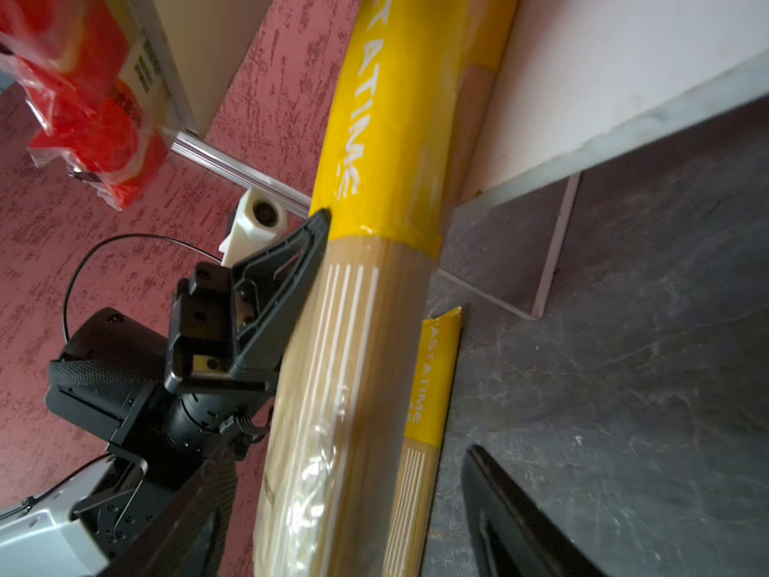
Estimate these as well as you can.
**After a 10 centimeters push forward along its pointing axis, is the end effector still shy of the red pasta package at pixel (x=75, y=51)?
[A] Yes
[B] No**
[B] No

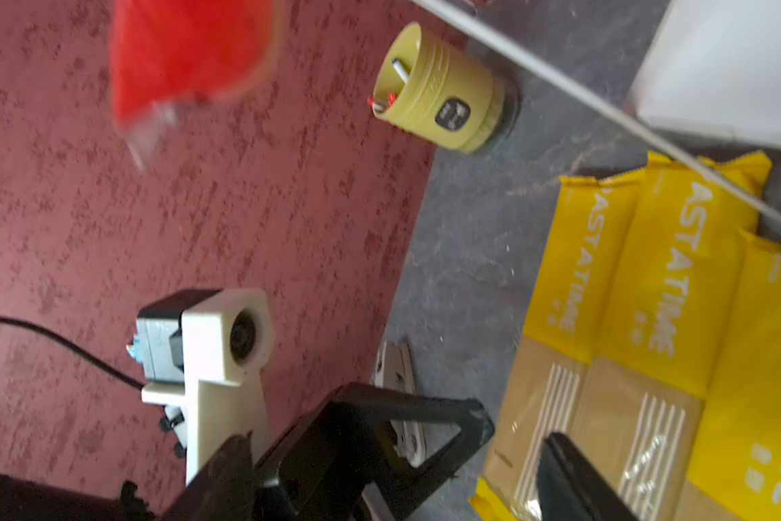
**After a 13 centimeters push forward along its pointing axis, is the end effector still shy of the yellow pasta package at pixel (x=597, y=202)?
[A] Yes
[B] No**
[A] Yes

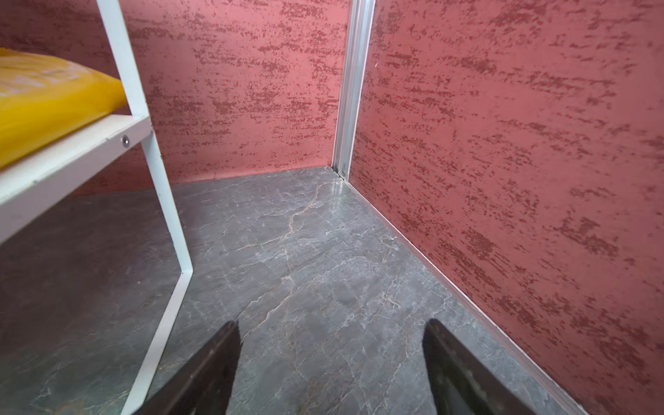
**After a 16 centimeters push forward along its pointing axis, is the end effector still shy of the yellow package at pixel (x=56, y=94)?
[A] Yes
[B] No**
[B] No

